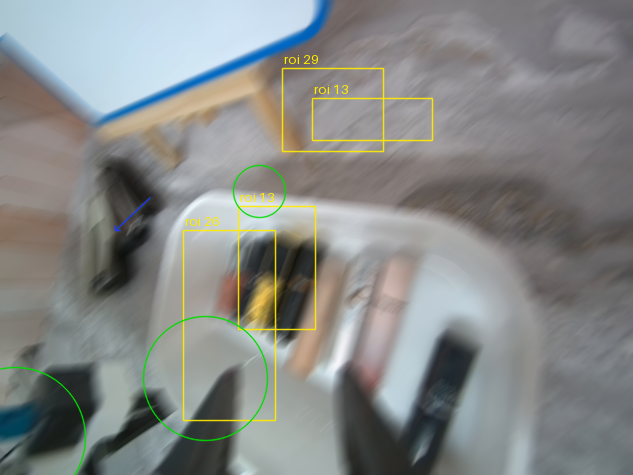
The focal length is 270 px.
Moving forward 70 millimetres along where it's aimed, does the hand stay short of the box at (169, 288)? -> yes
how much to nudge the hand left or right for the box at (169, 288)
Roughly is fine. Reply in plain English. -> Laterally, the box at (169, 288) lies away from the gripper tips by 107 millimetres left.
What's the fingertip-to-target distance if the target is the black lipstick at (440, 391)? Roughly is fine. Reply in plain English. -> Right now, the black lipstick at (440, 391) is 109 millimetres from the gripper tips.
